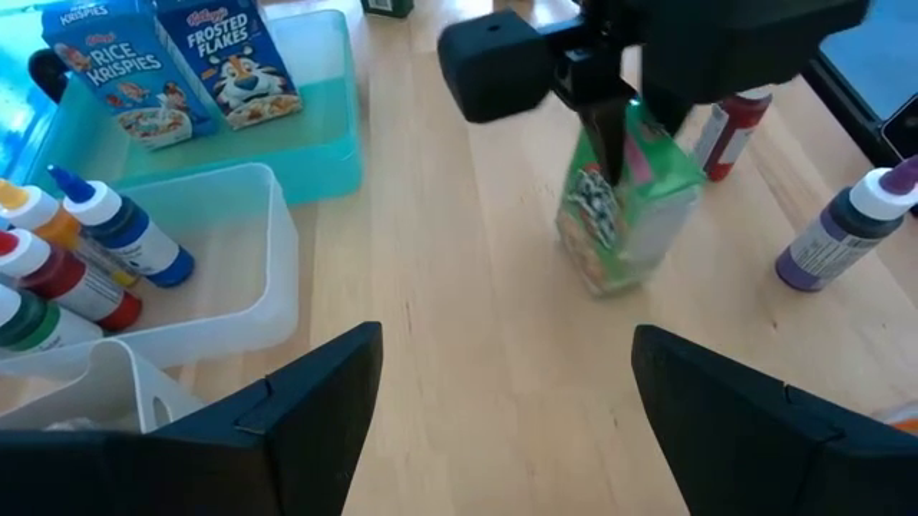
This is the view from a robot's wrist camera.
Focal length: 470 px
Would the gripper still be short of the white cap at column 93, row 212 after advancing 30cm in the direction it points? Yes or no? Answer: No.
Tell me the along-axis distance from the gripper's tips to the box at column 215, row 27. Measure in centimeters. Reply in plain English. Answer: The gripper's remaining advance to be level with the box at column 215, row 27 is 32.0cm.
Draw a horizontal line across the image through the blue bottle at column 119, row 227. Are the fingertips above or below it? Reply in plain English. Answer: In the image, the fingertips are below the blue bottle at column 119, row 227.
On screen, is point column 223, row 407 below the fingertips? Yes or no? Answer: Yes.
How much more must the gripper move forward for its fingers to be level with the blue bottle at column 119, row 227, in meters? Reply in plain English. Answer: Looking down the gripper's axis, the fingertips are behind the blue bottle at column 119, row 227 by 0.200m.
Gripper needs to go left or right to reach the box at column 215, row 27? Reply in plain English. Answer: With the gripper as reference, the box at column 215, row 27 sits to the left.
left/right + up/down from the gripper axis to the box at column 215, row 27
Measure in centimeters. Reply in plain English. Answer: The in-plane displacement from the gripper axis to the box at column 215, row 27 amounts to 21.3cm left and 10.7cm up.
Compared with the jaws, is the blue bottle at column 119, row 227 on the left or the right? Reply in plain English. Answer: The lateral correction needed for the blue bottle at column 119, row 227 is to the left.
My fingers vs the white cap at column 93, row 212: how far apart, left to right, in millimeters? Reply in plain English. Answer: Compared with the fingertips, the white cap at column 93, row 212 sits off to the side by 247mm left.
